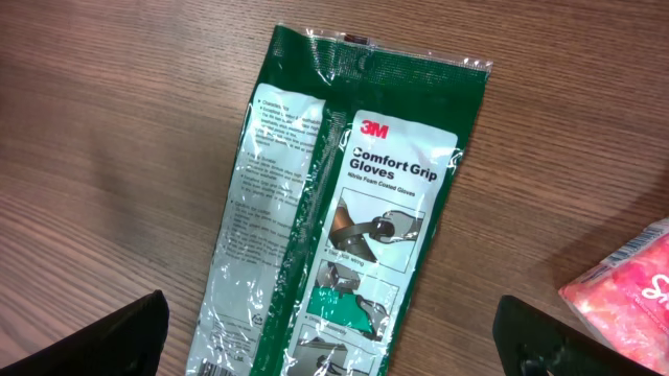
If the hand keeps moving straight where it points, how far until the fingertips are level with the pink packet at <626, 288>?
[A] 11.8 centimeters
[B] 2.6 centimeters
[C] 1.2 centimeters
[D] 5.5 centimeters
D
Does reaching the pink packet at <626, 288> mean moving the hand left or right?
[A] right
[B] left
A
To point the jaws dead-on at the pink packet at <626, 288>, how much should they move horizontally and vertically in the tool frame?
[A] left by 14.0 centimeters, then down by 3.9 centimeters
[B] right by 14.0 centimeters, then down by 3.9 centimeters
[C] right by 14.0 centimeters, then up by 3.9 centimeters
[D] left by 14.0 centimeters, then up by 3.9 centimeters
B
